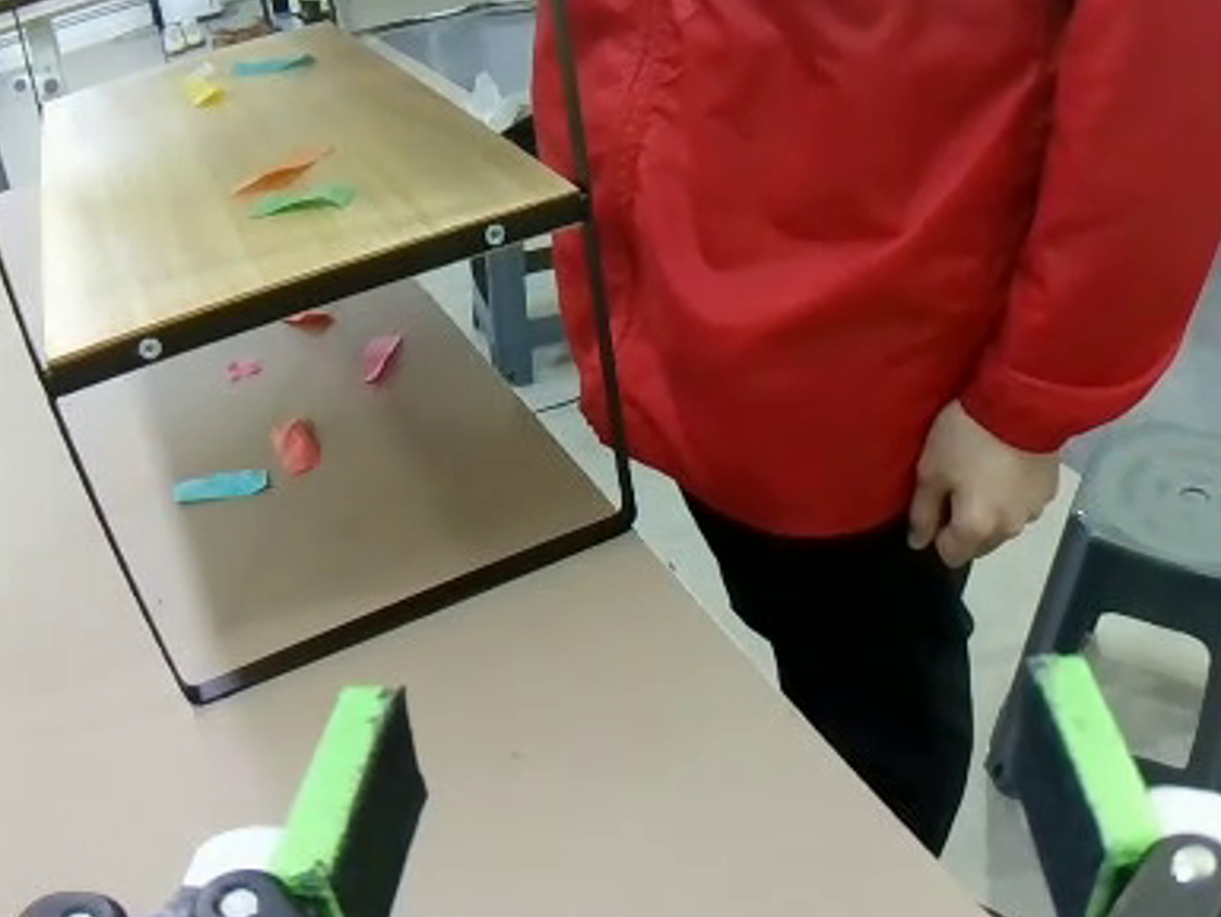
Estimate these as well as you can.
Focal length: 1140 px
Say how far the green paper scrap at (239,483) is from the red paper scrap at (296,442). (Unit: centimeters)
4.1 cm
